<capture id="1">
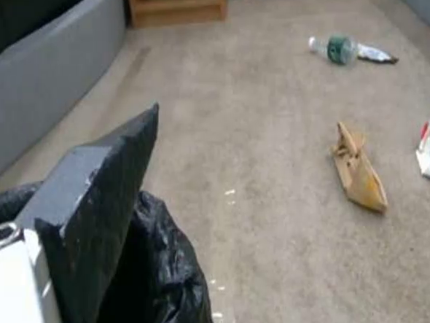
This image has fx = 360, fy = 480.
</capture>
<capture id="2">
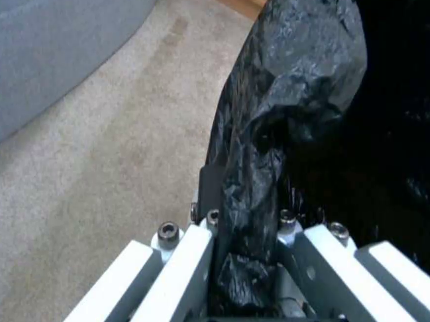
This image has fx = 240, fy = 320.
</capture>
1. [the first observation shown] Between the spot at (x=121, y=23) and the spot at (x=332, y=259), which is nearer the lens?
The spot at (x=332, y=259).
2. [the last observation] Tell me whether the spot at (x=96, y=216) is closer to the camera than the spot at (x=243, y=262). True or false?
False.
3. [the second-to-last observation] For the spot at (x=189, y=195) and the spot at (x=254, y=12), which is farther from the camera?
The spot at (x=254, y=12).
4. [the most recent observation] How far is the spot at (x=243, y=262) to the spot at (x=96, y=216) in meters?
Around 0.41 m.
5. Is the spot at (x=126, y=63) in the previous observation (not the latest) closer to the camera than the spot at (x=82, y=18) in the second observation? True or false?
False.
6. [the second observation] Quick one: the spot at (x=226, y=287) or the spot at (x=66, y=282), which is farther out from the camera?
The spot at (x=66, y=282).
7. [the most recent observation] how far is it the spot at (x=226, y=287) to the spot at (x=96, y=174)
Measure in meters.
Around 0.45 m.
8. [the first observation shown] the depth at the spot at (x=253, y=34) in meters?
Around 1.38 m.
